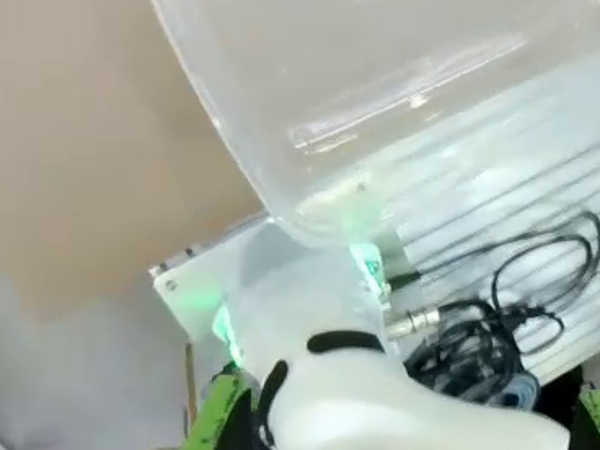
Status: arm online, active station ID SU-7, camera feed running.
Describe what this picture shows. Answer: A white robot gripper with green parts at its edges is seen over a ridged metal surface with a bundle of black cords, next to a large see-through plastic object and a tan surface.
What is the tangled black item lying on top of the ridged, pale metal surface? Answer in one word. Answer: Cable
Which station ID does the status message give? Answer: The active station ID is SU-7.
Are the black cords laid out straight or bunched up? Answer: The black cords are bunched up in a loose tangle.
Check whether the point seen at <416, 13> lies at a greater depth than pixel <366, 263>. Write 1 for yes and 0 for no. Answer: 0
